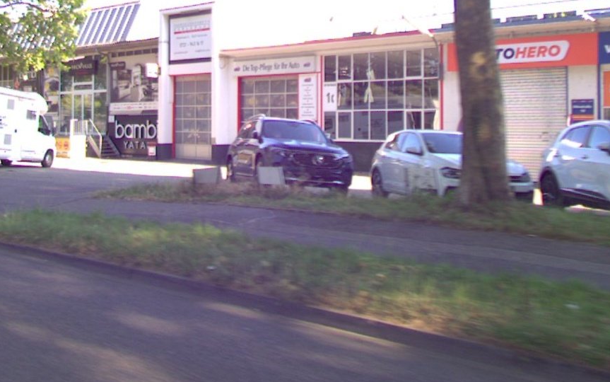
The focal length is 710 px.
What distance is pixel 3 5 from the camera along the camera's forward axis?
23.9 metres

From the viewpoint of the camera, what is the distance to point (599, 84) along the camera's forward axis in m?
22.8

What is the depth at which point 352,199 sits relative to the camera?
423 inches

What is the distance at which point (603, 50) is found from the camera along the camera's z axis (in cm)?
2235

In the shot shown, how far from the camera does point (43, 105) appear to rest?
2573 centimetres

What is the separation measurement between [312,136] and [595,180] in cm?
523

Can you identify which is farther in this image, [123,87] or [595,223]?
[123,87]

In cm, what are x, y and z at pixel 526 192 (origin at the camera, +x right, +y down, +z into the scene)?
(290, 0, 962)

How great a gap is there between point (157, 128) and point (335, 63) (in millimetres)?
9838

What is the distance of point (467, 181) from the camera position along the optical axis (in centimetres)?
1134

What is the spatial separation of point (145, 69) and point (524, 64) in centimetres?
1781

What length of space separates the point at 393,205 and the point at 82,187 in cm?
818

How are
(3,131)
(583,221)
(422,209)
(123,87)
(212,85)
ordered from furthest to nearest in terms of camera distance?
(123,87) > (212,85) > (3,131) > (422,209) > (583,221)

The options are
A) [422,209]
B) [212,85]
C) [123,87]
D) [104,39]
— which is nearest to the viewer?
[422,209]

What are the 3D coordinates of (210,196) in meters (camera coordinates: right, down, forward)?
(-1.59, 0.08, 11.75)

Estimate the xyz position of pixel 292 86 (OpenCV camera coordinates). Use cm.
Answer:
(-72, -527, 3637)

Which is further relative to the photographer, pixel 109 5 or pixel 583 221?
pixel 109 5

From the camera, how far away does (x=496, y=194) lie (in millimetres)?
9425

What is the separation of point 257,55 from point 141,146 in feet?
29.5

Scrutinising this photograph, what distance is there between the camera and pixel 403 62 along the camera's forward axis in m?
30.9

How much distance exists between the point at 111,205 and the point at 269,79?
2447 centimetres

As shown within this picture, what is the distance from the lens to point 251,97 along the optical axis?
111 feet
